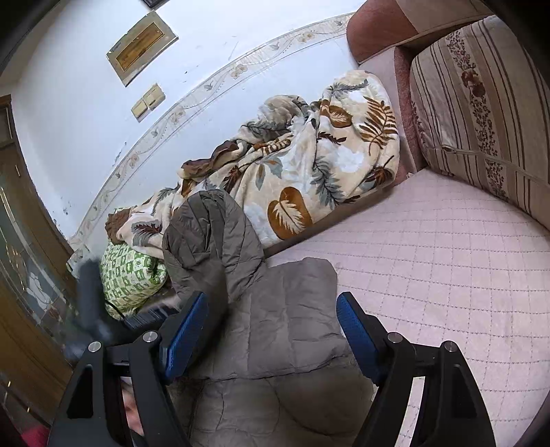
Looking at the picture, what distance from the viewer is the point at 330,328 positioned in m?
0.242

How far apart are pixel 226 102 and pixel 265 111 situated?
0.688 ft

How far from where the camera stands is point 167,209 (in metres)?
0.641

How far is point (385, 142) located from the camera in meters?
0.411

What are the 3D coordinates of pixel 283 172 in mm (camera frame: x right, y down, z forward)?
(29, -159, 502)

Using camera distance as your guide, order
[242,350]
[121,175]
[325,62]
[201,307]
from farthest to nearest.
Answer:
[121,175] > [325,62] > [242,350] > [201,307]

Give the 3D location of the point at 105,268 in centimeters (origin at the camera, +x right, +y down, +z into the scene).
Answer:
(-71.7, 13.8, 69.8)

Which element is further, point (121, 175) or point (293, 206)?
point (121, 175)

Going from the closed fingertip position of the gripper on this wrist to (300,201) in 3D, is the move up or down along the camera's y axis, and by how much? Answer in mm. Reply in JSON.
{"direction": "up", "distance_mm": 119}

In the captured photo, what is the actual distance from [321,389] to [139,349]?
8.35 inches

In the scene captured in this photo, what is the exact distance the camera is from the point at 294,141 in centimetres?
54.0

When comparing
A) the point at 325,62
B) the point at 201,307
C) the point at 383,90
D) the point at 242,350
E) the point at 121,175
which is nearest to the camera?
the point at 201,307

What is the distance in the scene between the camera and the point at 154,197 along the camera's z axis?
0.736 meters

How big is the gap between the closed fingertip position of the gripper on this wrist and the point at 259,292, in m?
0.269

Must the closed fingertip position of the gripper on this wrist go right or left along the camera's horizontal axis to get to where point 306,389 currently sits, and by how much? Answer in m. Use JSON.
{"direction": "right", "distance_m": 0.040}

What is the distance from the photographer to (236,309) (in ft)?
1.287

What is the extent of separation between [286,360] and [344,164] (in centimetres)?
42.2

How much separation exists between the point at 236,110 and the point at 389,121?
54.0 cm

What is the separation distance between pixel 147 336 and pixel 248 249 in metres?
0.399

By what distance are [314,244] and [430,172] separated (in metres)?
0.381

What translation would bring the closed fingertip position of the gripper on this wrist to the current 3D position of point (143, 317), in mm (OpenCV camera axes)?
(-115, 35, 24)

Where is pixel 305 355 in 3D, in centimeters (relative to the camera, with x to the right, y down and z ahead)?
(4.2, 14.5, 22.7)

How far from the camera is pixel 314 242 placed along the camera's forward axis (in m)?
0.500

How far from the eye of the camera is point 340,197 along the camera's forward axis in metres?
0.447

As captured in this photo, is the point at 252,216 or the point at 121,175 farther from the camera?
the point at 121,175

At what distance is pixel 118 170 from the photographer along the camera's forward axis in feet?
2.570

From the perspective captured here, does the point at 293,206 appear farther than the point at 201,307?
Yes
